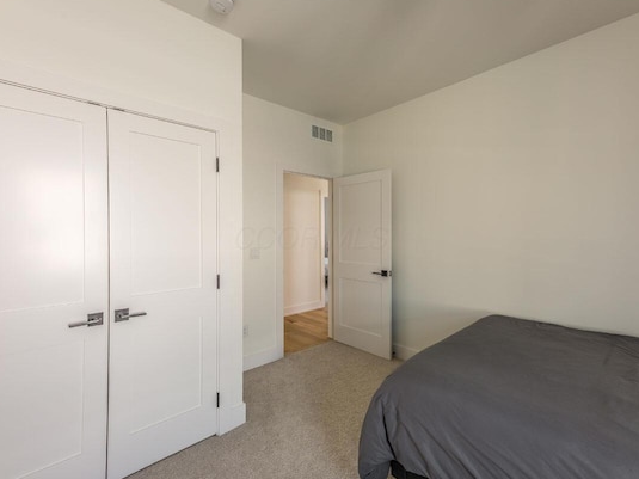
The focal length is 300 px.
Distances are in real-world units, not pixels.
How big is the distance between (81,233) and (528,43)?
333 cm

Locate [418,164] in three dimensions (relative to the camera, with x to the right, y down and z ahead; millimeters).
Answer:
(1068, -819, 3273)

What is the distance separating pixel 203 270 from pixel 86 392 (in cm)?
88

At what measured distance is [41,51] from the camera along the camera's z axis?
4.72ft

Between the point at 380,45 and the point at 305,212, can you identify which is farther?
the point at 305,212

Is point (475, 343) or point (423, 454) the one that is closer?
point (423, 454)

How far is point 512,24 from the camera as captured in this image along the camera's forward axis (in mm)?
2117

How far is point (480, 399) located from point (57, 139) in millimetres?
2367

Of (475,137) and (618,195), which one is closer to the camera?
(618,195)

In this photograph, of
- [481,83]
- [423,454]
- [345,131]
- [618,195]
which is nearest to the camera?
[423,454]

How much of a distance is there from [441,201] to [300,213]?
2695 mm

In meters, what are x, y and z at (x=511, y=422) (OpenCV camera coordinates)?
(0.75, 0.71, 1.20)

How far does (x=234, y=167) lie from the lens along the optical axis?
214cm

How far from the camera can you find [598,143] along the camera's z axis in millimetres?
2208

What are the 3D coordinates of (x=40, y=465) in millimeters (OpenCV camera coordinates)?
(-1389, 1119, 1449)

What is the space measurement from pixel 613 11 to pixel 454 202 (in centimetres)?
162

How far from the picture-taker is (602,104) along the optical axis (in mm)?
2190

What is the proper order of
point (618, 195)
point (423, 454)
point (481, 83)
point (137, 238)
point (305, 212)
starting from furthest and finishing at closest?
point (305, 212), point (481, 83), point (618, 195), point (137, 238), point (423, 454)

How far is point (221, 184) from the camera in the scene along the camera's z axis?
2079 mm

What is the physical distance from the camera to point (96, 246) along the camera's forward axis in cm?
160

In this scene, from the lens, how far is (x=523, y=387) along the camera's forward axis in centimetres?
138

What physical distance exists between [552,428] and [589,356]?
2.86 feet

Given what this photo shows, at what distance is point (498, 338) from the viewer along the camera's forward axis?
203 cm
